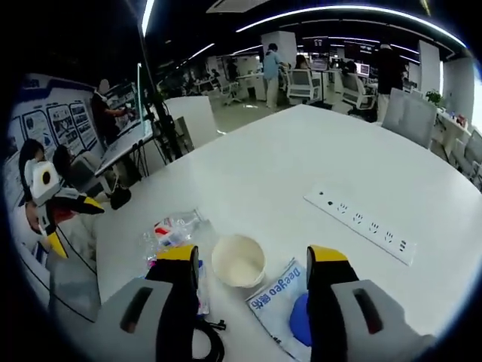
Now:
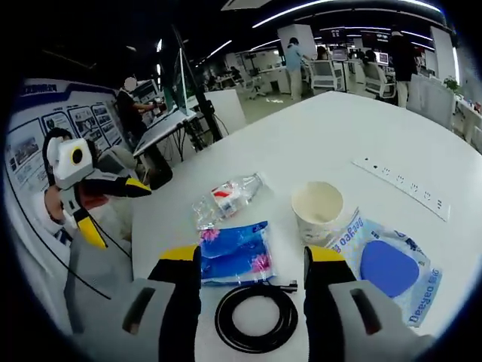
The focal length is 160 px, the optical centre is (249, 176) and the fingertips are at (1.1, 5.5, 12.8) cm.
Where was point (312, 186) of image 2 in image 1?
[232, 242]
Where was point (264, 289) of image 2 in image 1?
[199, 324]
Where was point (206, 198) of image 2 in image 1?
[149, 233]
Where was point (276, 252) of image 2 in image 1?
[210, 291]
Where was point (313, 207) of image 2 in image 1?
[234, 263]
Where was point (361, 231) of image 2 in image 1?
[296, 282]
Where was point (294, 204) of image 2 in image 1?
[213, 260]
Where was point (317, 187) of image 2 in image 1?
[238, 243]
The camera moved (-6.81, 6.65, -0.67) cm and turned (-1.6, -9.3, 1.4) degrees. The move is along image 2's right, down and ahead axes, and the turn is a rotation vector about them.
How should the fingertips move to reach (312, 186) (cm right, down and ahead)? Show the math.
Match in image 1: (232, 242)
Lens distortion: small
With the camera's turn undone = (232, 242) rotated by (1.6, 9.3, -1.4) degrees = (260, 237)
Shift in x = 260 - 312 = -52 px
Pixels from centre = 260 - 249 = 11 px
Depth = (focal length * move right - pixels from centre * move ahead) / shift = (160 * (-6.81) - 11 * (-0.67)) / (-52) = (-1089.6 - (-7.37)) / (-52) = -1082.23 / (-52) = 20.8 cm
Right of the camera ~ 8.7 cm
Down from the camera ~ 1.5 cm
From the fingertips = (right, down, depth) - fingertips = (8.7, 1.5, 20.8) - (1.1, 5.5, 12.8) = (7.6, -4.0, 8.0) cm
Would closing now pinch that exact spot? no
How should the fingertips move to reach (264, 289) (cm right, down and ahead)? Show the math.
Match in image 1: (199, 324)
Lens distortion: too large to triangulate
Depth by eye ~ 17.1 cm
Right of the camera ~ 2.1 cm
Down from the camera ~ 15.1 cm
From the fingertips = (right, down, depth) - fingertips = (2.1, 15.1, 17.1) - (1.1, 5.5, 12.8) = (1.0, 9.6, 4.3) cm
Would closing now pinch that exact spot? no
